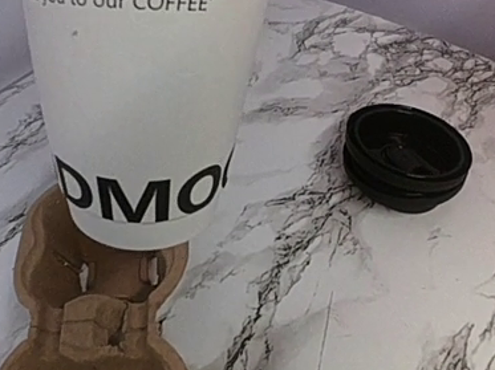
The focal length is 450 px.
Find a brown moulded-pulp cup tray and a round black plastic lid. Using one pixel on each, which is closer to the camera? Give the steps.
Brown moulded-pulp cup tray: pixel (92, 297), depth ≈ 21.6 cm
Round black plastic lid: pixel (396, 133), depth ≈ 32.4 cm
Compare the depths: 21.6 < 32.4
Closer: brown moulded-pulp cup tray
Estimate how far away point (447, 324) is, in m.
0.240
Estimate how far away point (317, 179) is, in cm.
32.2
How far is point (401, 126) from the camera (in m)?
0.323
